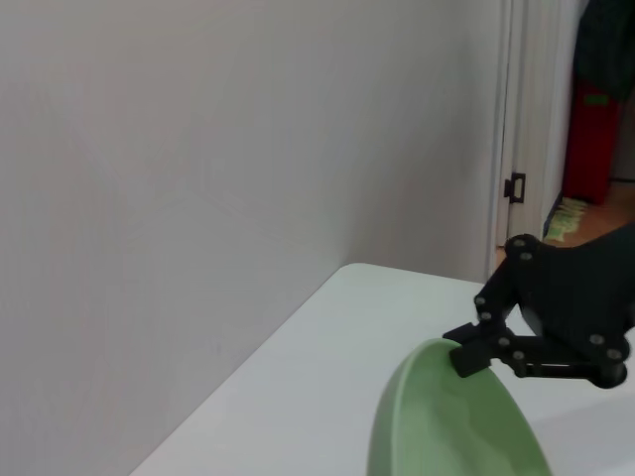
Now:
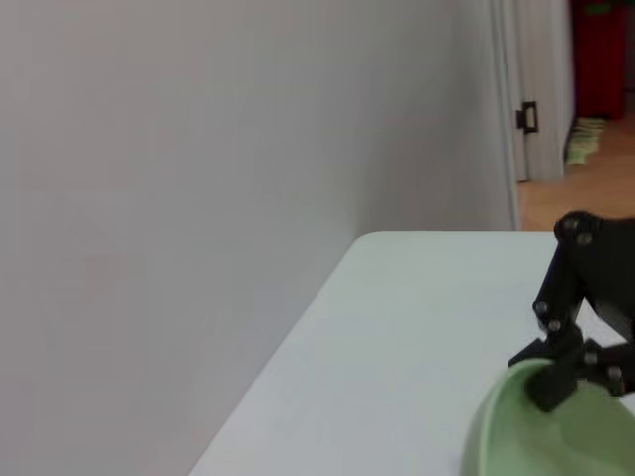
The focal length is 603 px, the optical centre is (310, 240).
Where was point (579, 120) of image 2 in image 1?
[564, 199]
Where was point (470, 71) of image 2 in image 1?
[470, 134]
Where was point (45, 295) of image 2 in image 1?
[65, 256]
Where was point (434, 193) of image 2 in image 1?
[418, 240]
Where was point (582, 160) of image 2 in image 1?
[561, 237]
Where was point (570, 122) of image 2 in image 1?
[554, 199]
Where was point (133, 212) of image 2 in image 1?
[153, 199]
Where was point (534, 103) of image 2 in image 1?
[523, 175]
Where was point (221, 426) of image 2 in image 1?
[191, 415]
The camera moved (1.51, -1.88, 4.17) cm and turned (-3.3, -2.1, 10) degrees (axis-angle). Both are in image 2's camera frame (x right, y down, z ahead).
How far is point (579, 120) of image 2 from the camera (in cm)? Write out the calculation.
Match in image 1: (564, 199)
Lens distortion: small
Corrected for the turn = (564, 199) rotated by (3.3, 2.1, -10) degrees = (578, 117)
Shift in y = 117 - 120 = -3 px, too small to triangulate
Estimated depth ~ 246.6 cm
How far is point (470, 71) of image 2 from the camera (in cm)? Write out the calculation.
Match in image 1: (470, 134)
Lens distortion: small
Corrected for the turn = (470, 134) rotated by (3.3, 2.1, -10) degrees = (472, 68)
Shift in y = 68 - 71 = -3 px, too small to triangulate
Estimated depth ~ 121.6 cm
